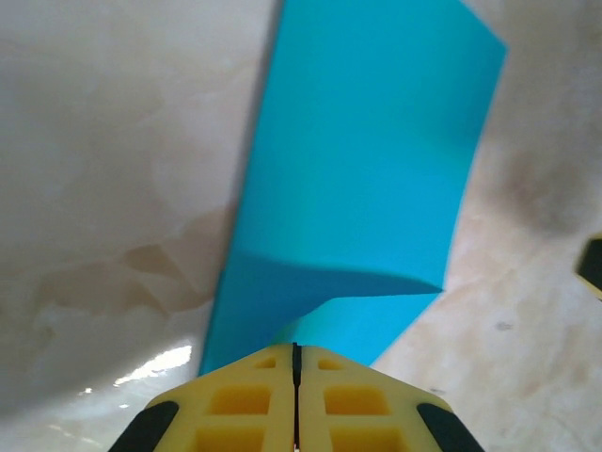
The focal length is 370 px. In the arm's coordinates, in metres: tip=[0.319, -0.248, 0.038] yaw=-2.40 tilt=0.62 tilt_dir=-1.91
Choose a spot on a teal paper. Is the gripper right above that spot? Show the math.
Teal paper: at (381, 85)
Going straight down, the gripper lands at: (255, 328)
Offset right in the image ≈ 0.046 m
Offset up in the image ≈ 0.076 m
Image right, in the arm's axes = (cos(yaw), sin(yaw)) = (cos(-2.40), sin(-2.40)) = (-0.737, -0.675)
Image up, in the arm's axes = (-sin(yaw), cos(yaw)) = (0.675, -0.737)
Move = offset right × image right + offset up × image up = 0.046 × (-0.737, -0.675) + 0.076 × (0.675, -0.737) = (0.017, -0.087) m
Goal = tip + move = (0.319, -0.248) + (0.017, -0.087) = (0.336, -0.335) m
Distance to move = √(0.017² + (-0.087)²) = 0.089 m
Lined up (within 0.02 m)? 0.089 ≥ 0.02, so no
